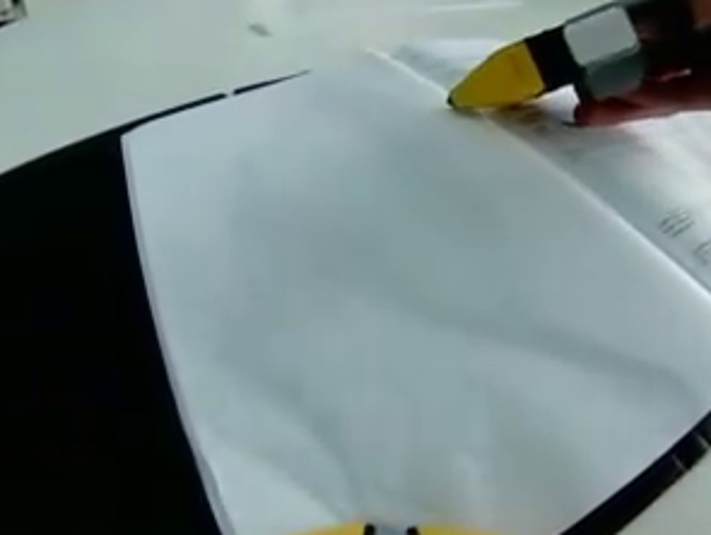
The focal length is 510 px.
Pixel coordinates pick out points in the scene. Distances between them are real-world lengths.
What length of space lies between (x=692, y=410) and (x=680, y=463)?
1.9 cm

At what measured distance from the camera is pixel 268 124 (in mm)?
273

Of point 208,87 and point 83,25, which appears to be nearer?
point 208,87

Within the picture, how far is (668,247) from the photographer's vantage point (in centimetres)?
18.2

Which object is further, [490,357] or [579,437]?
[490,357]

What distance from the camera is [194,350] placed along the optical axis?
16.4 cm

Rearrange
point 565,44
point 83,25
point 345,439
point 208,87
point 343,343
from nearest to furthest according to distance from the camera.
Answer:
1. point 345,439
2. point 343,343
3. point 565,44
4. point 208,87
5. point 83,25

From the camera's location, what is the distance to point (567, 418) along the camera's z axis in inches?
5.35

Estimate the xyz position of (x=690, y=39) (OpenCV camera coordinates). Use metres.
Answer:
(0.156, -0.112, 0.185)

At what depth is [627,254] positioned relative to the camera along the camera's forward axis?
0.593 ft

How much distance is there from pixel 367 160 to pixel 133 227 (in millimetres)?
114

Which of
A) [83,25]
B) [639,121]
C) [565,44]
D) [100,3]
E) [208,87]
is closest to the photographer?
[565,44]

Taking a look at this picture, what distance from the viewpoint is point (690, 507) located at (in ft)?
0.371

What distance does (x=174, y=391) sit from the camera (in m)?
0.152

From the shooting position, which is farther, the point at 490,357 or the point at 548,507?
the point at 490,357

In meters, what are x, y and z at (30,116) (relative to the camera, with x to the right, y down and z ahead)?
(-0.263, -0.123, 0.336)

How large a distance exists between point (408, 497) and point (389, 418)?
0.082ft

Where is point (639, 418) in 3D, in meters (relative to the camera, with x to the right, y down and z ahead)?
(0.087, 0.046, 0.133)

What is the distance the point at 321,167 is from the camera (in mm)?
236

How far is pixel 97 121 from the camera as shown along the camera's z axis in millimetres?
307

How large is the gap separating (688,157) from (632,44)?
0.292ft

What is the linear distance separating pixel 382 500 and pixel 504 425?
4.2 centimetres

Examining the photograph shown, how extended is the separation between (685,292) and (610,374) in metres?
0.055
